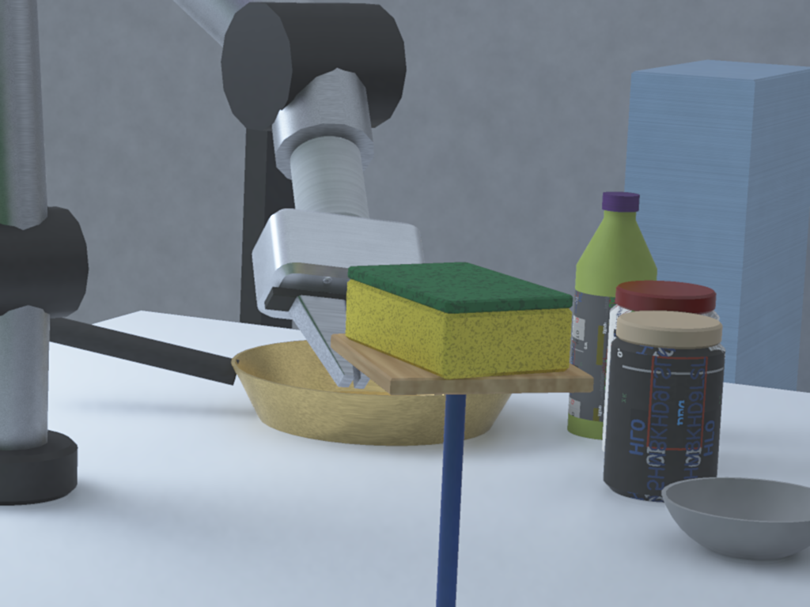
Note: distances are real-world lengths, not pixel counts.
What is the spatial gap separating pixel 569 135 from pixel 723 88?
808mm

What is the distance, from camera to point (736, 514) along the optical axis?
1677 millimetres

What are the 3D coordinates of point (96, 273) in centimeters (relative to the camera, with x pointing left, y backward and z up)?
(64.4, -503.1, 6.4)

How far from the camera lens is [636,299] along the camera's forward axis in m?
1.837

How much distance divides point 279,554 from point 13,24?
1.335ft

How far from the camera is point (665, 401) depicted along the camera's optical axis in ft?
5.689

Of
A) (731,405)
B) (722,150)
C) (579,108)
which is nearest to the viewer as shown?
(731,405)

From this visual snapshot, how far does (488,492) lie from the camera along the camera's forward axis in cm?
175.9

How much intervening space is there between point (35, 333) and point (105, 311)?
3384 mm

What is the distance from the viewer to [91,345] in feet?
6.485

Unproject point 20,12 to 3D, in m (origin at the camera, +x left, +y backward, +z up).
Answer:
(0.263, -1.652, 0.200)

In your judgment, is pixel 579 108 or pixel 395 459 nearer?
pixel 395 459

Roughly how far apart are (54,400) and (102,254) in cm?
303.8

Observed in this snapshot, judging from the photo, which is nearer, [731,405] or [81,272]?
[81,272]

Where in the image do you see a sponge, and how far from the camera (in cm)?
[459,319], 109.8 cm

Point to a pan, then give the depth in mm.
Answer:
[291,401], 1891 mm

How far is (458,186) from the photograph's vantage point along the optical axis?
4.663 metres

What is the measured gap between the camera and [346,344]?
3.863 ft

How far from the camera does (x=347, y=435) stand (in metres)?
1.889
